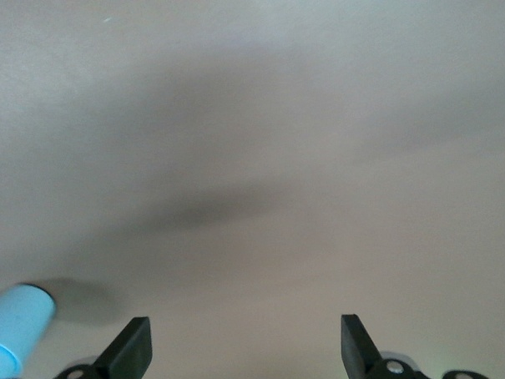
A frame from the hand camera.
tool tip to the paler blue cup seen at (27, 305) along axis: 19.9 cm
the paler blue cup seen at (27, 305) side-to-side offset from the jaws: left by 26.7 cm
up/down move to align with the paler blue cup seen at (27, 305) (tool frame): down by 8.3 cm
